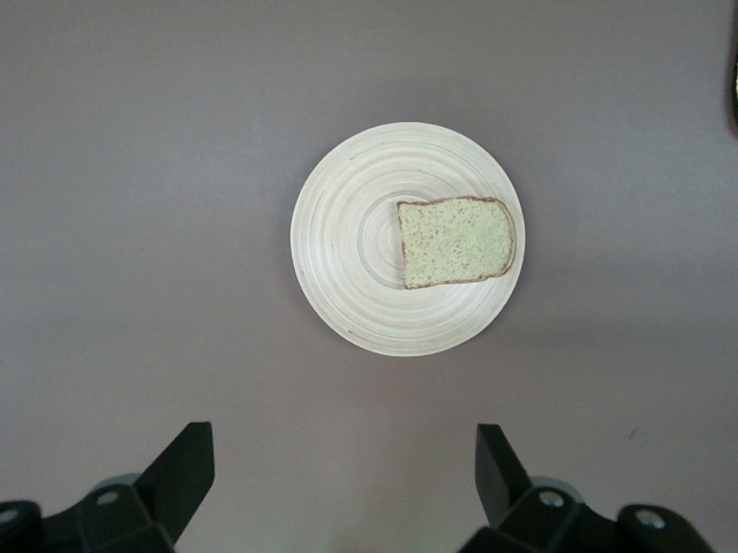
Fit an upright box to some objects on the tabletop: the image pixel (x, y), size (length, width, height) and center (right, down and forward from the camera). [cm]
1. round white wooden plate: [345, 236]; [29.7, 29.5, 3.9]; [5.0, -4.5, 60.0] cm

